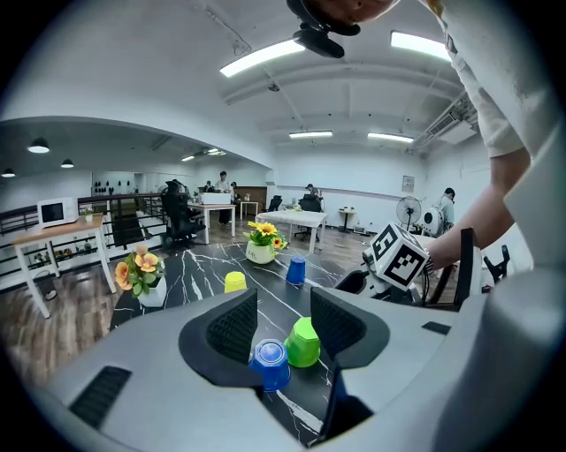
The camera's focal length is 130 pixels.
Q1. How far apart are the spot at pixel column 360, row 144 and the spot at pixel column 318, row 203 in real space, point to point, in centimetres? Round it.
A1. The distance is about 296 centimetres.

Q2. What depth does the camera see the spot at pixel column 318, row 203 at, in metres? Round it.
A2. It's about 3.55 metres away.

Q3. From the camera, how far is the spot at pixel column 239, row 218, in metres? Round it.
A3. About 5.33 metres from the camera.

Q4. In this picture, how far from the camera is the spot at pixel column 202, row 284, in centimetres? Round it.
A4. That's 36 centimetres.

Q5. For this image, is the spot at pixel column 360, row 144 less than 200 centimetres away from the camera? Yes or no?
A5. No

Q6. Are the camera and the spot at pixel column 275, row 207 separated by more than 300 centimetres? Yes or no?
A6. Yes

